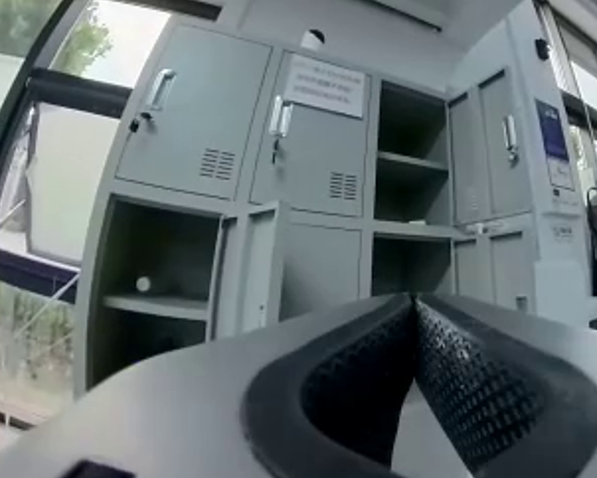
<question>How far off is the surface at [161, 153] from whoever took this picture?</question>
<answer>65.5 cm</answer>
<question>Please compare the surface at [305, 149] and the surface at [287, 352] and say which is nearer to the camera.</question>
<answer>The surface at [287, 352]</answer>
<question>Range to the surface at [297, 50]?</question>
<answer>72.6 cm</answer>
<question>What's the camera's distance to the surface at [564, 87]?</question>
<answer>200.7 cm</answer>
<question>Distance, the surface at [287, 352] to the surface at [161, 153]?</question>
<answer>67.8 cm</answer>
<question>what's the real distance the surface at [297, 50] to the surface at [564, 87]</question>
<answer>320.5 cm</answer>
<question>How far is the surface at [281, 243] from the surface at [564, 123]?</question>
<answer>235.6 cm</answer>
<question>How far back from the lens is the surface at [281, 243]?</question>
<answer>45.3 cm</answer>
